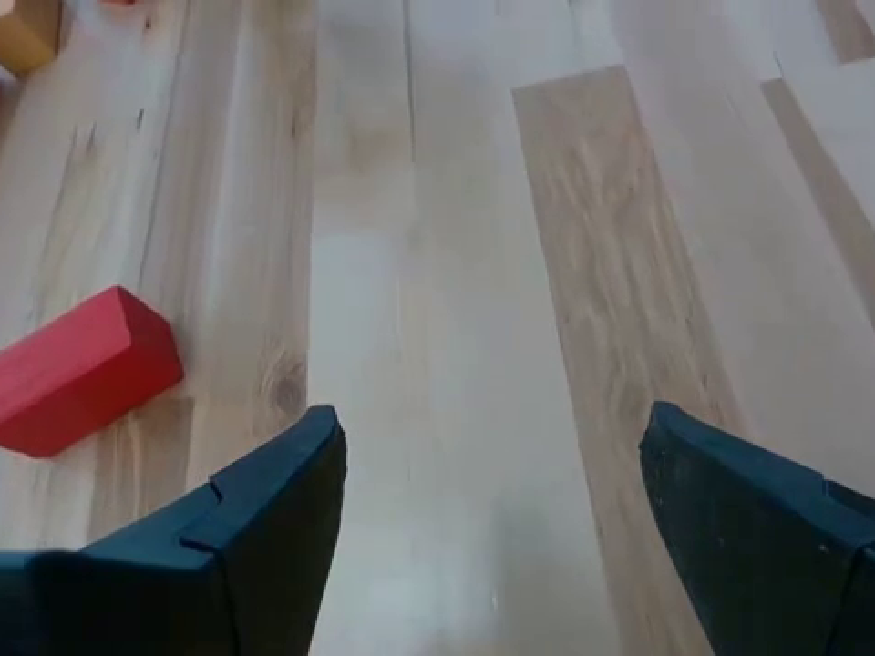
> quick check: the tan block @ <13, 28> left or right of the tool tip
left
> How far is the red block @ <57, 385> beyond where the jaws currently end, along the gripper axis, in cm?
8.0cm
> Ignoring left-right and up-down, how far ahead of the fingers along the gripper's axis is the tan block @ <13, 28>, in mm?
258mm
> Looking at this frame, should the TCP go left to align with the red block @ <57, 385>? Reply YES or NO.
YES
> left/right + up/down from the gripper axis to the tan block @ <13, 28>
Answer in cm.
left 24.2cm, up 10.3cm
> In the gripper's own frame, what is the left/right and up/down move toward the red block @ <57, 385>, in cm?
left 13.7cm, down 2.7cm
